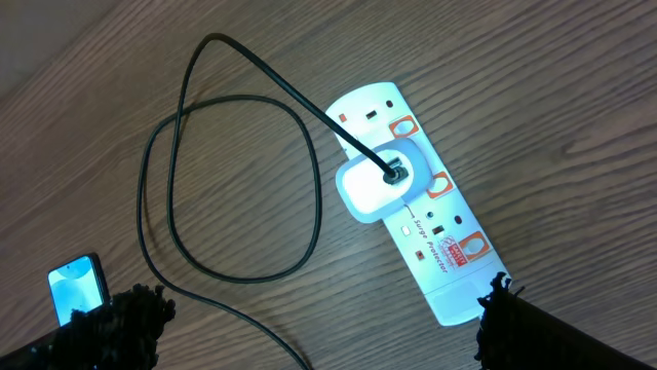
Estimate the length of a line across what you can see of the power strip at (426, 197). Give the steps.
Real size ~ 6.5 cm
Endpoints: (383, 221), (454, 182)
Size in pixels = sqrt((454 - 383)**2 + (221 - 182)**2) = 81 px
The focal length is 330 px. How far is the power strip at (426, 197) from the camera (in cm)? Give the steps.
Depth = focal length * real size / size in pixels = 330 * 6.5 / 81 = 26.5 cm
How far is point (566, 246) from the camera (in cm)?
26.2
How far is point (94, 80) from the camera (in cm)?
40.0
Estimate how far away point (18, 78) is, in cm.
42.9
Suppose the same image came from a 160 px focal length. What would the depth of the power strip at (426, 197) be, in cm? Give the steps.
Depth = focal length * real size / size in pixels = 160 * 6.5 / 81 = 12.8 cm
